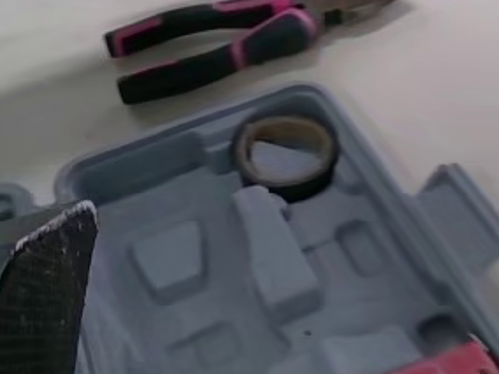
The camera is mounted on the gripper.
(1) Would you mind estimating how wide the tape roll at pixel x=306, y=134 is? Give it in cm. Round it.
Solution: It measures about 4 centimeters.
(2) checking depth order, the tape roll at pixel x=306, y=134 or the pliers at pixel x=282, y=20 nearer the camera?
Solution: That would be the tape roll.
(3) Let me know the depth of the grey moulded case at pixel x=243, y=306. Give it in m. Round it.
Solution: Close to 0.24 meters.
